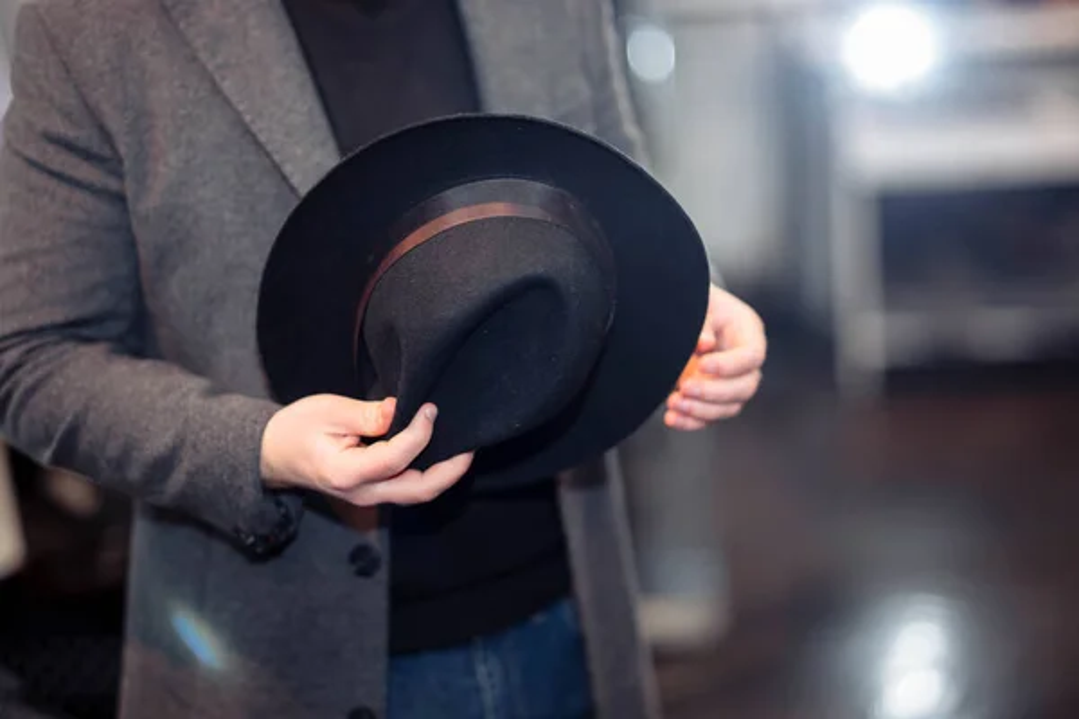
Roughly how far is pixel (142,441) from the black fedora hat at (488,292) in the actual scene?
[1] 0.5 meters [2] 0.3 meters
2
What's nearer the camera in this picture, the black fedora hat at (488,292) or pixel (445,588)?
[1] pixel (445,588) [2] the black fedora hat at (488,292)
2
Distance of pixel (319,455) from the lens?
[1] 2.5 meters [2] 1.4 meters
2
